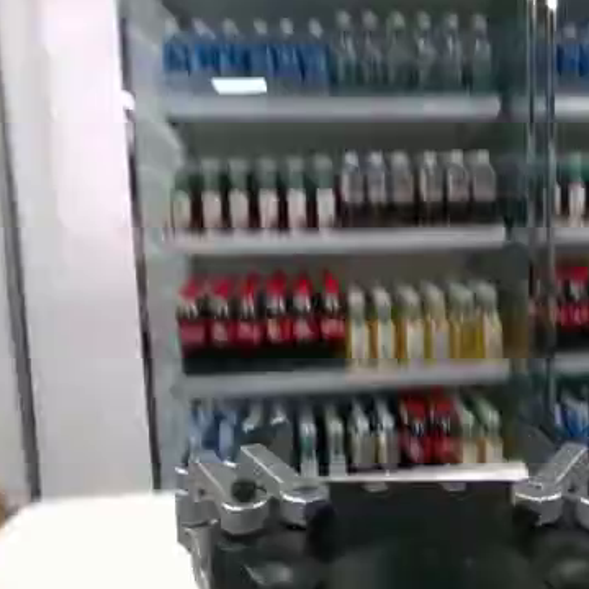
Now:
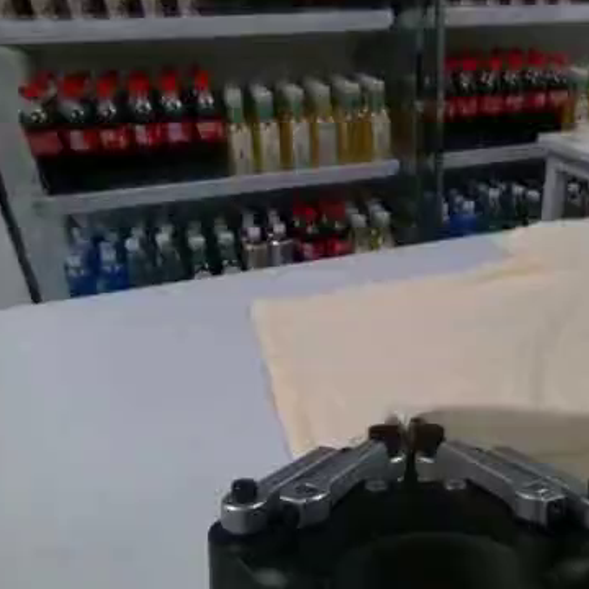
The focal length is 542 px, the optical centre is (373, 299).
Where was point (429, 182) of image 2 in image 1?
[541, 383]
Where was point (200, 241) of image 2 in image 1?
[311, 428]
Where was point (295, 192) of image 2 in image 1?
[405, 387]
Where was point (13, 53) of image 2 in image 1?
[182, 260]
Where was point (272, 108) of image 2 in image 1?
[390, 310]
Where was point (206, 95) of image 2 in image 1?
[333, 297]
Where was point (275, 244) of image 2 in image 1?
[382, 437]
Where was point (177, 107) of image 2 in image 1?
[307, 307]
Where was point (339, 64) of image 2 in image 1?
[455, 271]
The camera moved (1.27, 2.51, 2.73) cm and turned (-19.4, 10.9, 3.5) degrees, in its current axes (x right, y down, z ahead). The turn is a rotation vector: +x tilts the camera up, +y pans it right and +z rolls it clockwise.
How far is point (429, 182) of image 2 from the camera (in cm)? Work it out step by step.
Match in image 1: (541, 383)
Lens distortion: small
Without the rotation = (541, 383) rotated by (19.4, -10.9, -3.5) degrees = (432, 190)
Disparity in y = 190 - 182 = 8 px, too small to triangulate
Estimated depth: about 138.8 cm
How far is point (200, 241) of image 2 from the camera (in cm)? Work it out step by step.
Match in image 1: (311, 428)
Lens distortion: small
Without the rotation = (311, 428) rotated by (19.4, -10.9, -3.5) degrees = (207, 250)
Disparity in y = 250 - 241 = 9 px, too small to triangulate
Estimated depth: about 139.9 cm
